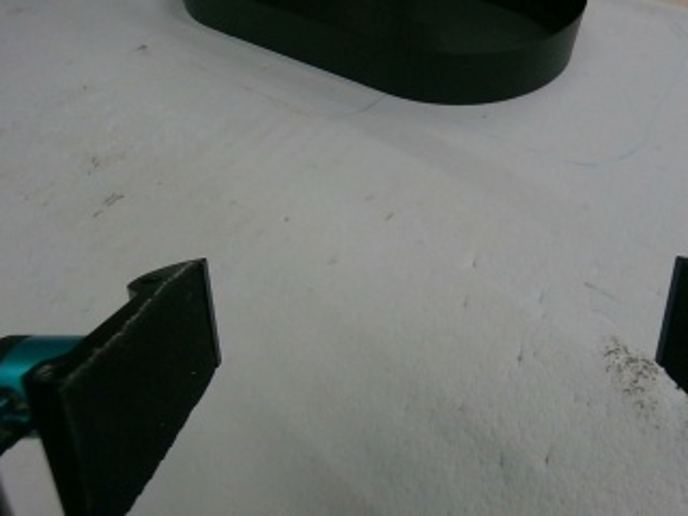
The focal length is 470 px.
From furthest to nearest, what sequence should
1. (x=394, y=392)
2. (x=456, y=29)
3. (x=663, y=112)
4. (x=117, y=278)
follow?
(x=456, y=29), (x=663, y=112), (x=117, y=278), (x=394, y=392)

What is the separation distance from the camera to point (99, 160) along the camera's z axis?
0.24m

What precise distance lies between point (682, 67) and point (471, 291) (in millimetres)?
211

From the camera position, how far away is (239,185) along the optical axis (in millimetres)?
220

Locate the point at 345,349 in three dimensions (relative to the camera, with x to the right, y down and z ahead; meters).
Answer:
(0.001, 0.031, 0.162)

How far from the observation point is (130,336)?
0.226ft

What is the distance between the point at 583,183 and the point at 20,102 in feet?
1.01

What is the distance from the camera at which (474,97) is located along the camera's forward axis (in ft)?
0.80

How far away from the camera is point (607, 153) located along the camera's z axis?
213 millimetres

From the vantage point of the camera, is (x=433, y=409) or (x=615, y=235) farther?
(x=615, y=235)

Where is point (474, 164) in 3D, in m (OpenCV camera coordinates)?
(0.062, -0.044, 0.216)

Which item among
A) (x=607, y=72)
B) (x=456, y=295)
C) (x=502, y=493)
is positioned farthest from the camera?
(x=607, y=72)

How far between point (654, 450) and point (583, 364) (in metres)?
0.03

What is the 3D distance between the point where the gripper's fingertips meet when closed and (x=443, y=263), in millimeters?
73

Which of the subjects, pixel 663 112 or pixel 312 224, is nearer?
pixel 312 224

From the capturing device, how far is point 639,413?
137mm

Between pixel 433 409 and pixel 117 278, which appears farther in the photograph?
pixel 117 278

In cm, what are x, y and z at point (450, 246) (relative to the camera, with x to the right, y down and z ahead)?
(4.3, -0.5, 18.6)

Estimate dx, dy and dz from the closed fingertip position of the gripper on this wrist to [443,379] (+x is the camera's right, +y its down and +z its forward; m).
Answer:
(0.014, 0.034, 0.040)

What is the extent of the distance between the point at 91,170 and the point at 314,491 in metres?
0.19

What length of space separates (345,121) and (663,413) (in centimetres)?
19.0

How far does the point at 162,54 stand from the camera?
306 millimetres

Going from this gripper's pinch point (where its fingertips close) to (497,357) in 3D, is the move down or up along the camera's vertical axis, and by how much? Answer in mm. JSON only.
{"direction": "down", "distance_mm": 27}

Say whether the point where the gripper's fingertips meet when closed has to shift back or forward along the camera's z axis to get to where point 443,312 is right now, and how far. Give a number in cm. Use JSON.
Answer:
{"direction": "forward", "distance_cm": 5.6}

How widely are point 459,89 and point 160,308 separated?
21.0cm

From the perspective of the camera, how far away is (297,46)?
0.28 m

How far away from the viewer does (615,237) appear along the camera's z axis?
0.595ft
